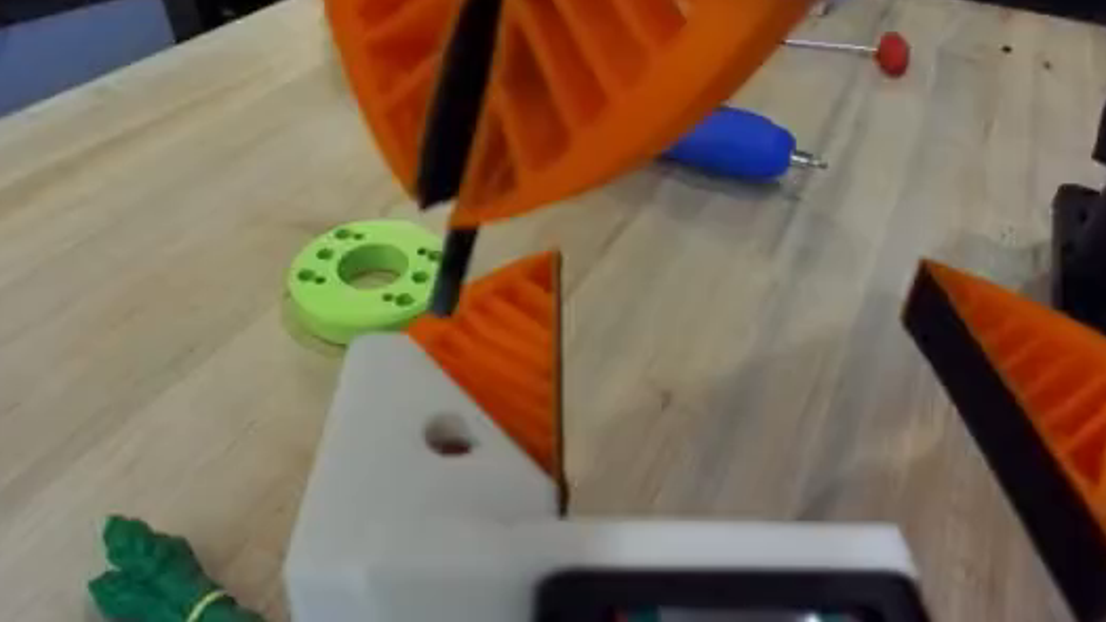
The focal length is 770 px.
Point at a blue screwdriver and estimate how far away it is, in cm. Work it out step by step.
Position in the image: (736, 146)
Endpoints: (741, 178), (754, 114)
Apparent size = sqrt((754 - 741)^2 + (178 - 114)^2) = 65 px
Real size: about 4.3 cm
Depth = focal length * real size / apparent size = 770 * 4.3 / 65 = 50.9 cm
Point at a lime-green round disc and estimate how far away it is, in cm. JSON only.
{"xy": [365, 270], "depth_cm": 43.5}
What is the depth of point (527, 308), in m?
0.143
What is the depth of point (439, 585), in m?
0.100
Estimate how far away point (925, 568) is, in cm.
30.9
